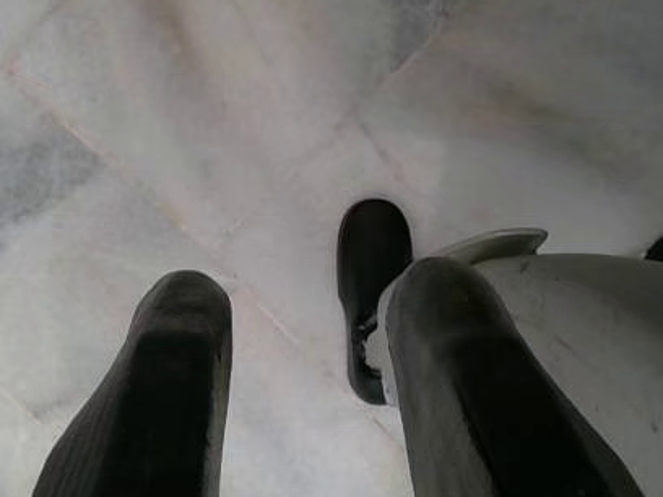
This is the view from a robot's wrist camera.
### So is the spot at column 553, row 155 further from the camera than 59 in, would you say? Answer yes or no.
no

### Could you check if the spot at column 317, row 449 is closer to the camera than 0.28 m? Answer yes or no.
no

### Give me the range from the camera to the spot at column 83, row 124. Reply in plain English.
The spot at column 83, row 124 sits 617 mm from the camera.

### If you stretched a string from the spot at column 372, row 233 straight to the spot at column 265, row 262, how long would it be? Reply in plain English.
Measured point to point, the spot at column 372, row 233 and the spot at column 265, row 262 are 106 mm apart.

